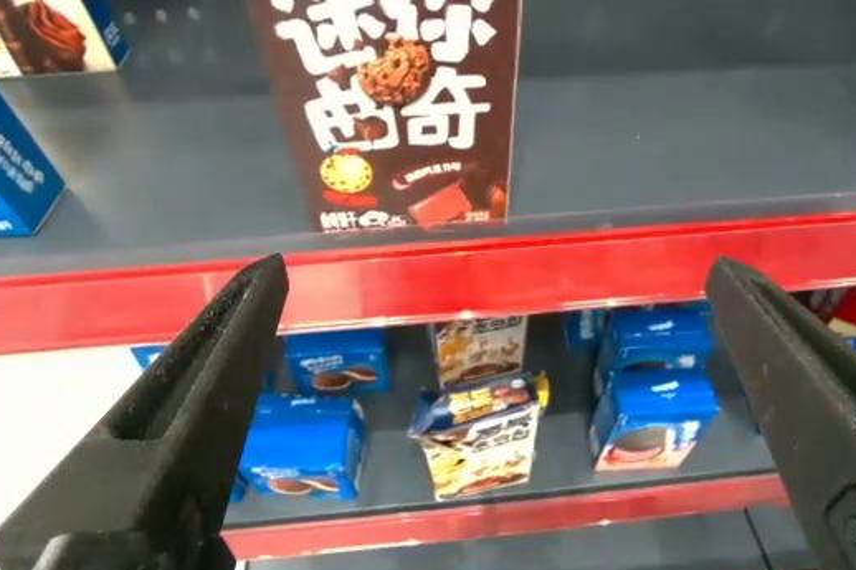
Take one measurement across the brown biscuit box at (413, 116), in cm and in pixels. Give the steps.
Real size: about 9.0 cm
Endpoints: (281, 116), (513, 116)
Size in pixels = 513 - 281 = 232 px
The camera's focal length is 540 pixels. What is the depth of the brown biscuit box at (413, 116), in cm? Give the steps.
Distance from the camera = focal length * real size / size in pixels = 540 * 9.0 / 232 = 20.9 cm
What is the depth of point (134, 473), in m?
0.072
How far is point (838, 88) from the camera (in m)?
0.329
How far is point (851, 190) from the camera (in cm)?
27.2
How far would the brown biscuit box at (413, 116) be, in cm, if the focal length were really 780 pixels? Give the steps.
Distance from the camera = focal length * real size / size in pixels = 780 * 9.0 / 232 = 30.3 cm
